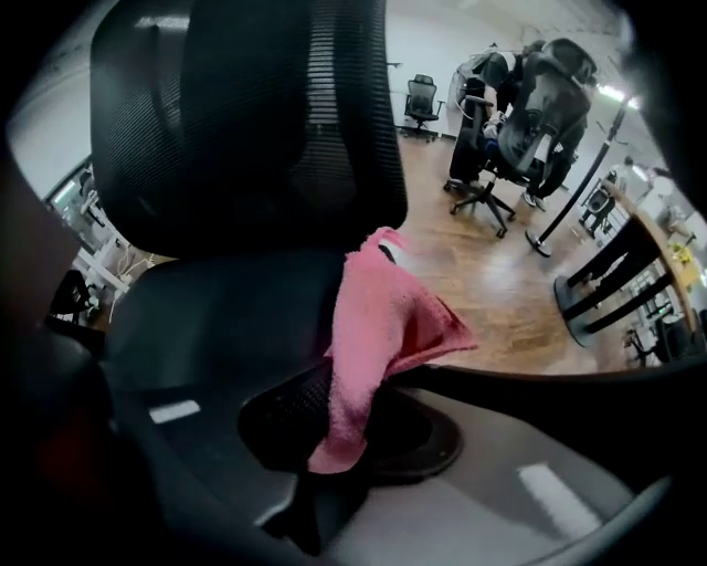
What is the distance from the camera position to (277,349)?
0.131 meters

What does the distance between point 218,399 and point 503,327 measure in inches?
38.76

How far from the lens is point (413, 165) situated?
5.080ft

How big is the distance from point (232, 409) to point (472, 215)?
1.518 metres

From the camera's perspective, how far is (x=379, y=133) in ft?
0.330

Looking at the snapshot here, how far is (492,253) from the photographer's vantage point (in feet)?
2.827

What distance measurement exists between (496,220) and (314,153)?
5.067 feet

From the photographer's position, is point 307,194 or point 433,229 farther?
point 433,229

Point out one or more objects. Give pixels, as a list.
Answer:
- pink cloth (376, 332)

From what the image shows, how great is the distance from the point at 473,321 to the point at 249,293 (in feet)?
2.710

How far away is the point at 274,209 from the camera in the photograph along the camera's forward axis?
0.524 feet

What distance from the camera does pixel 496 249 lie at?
2.894 ft

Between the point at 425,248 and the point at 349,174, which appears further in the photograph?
the point at 425,248

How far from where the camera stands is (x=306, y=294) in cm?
16.4

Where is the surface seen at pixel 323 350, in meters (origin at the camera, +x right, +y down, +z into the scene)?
(-0.026, 0.058, 0.130)

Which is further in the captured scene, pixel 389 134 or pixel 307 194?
pixel 307 194

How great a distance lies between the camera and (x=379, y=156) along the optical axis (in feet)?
0.384

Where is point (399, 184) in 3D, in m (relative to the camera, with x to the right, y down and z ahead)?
(0.042, -0.090, 0.140)
